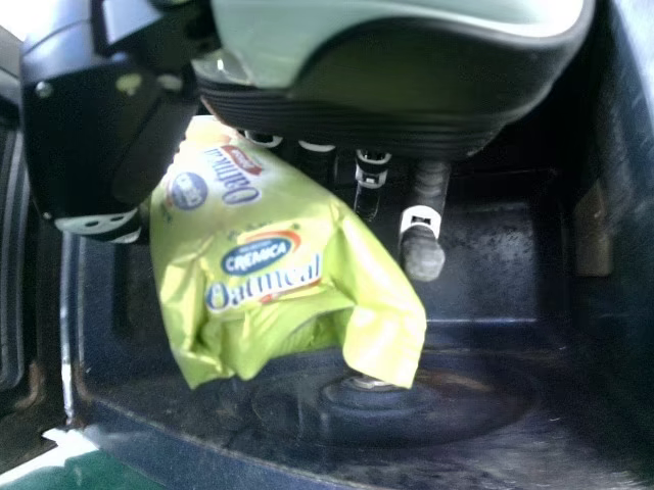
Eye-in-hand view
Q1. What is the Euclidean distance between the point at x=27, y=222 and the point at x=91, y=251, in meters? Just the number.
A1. 0.054

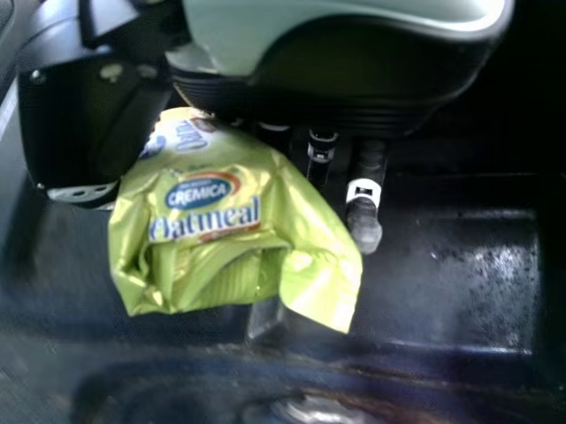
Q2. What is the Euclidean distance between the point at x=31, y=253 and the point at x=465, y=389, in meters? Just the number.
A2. 0.320

